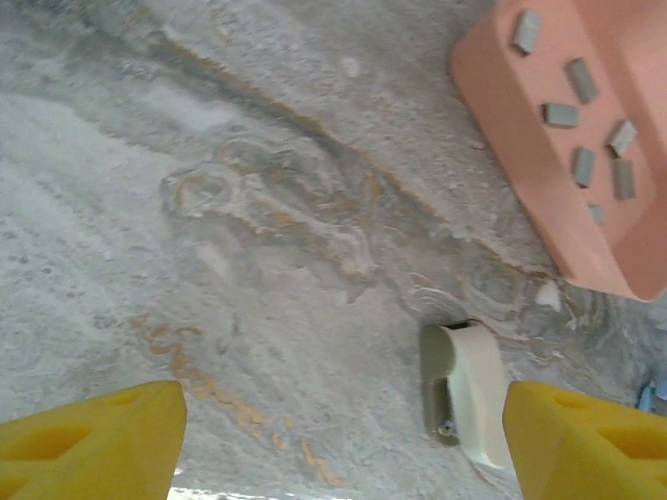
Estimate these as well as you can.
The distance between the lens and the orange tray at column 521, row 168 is 22.2 cm.
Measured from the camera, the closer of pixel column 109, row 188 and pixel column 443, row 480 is pixel column 109, row 188.
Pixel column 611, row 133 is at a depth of 27.3 cm.
